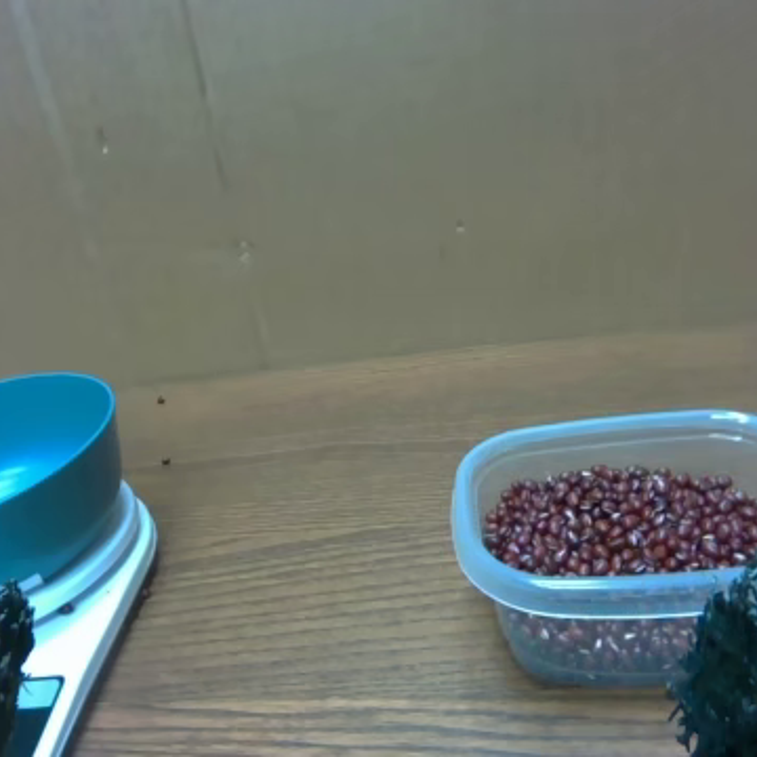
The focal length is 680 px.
Which way is the scale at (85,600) from the gripper, left or right?
(A) right (B) left
B

Compute the distance along the gripper's forward axis from the finger tips to the scale.
(A) 201mm (B) 836mm (C) 410mm
A

